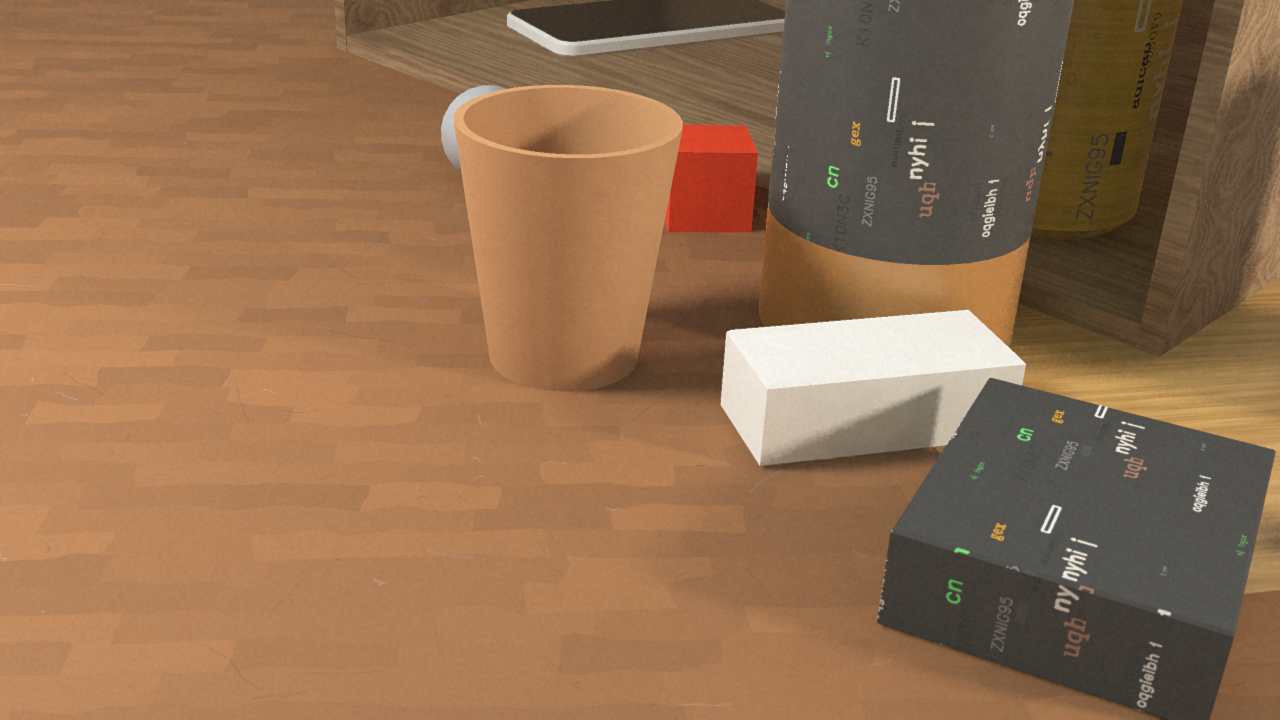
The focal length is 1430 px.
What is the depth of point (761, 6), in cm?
82.3
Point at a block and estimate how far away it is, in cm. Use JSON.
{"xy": [713, 180], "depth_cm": 55.5}
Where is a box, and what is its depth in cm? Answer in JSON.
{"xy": [1082, 548], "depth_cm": 33.2}
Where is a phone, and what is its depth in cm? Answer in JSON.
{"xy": [642, 24], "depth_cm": 77.6}
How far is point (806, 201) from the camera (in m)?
0.454
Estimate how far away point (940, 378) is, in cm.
41.2
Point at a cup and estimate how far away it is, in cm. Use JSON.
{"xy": [566, 226], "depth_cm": 41.2}
